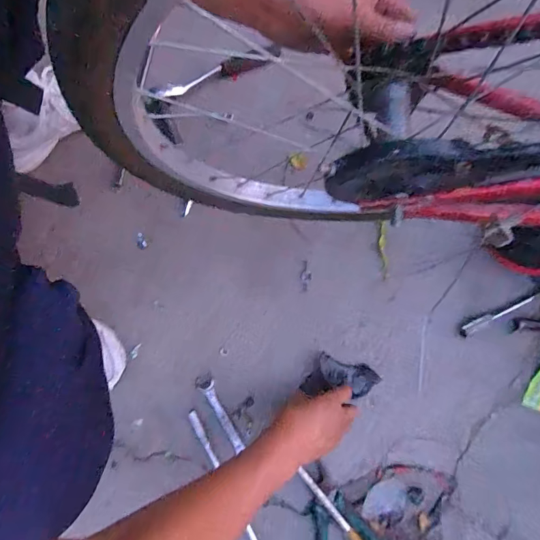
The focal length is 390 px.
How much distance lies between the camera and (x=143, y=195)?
0.591 meters

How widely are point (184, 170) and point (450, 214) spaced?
0.798 feet

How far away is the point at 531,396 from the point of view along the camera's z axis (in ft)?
1.986

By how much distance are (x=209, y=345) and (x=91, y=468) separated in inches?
13.51

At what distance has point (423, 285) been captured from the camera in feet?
2.049

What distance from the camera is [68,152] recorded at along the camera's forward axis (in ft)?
1.814

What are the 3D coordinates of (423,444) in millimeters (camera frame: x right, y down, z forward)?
(220, 252, 586)

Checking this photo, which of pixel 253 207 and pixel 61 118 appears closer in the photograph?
pixel 253 207

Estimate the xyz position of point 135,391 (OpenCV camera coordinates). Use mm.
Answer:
(-203, 180, 569)

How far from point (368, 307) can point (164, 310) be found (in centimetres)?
31.5

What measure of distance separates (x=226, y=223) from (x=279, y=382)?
254 millimetres

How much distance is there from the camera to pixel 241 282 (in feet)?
2.001

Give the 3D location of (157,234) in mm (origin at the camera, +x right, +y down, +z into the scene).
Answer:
(-179, -56, 596)

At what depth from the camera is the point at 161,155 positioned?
1.107ft

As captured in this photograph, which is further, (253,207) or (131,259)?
(131,259)

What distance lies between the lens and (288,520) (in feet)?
1.795

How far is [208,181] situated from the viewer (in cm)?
40.6

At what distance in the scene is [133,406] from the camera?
1.856ft

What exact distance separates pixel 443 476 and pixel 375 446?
0.103 meters

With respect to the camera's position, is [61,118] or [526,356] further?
[526,356]

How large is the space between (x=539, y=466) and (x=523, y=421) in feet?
0.198

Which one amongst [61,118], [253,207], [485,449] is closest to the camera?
[253,207]

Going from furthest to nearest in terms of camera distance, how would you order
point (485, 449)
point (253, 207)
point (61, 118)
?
point (485, 449), point (61, 118), point (253, 207)
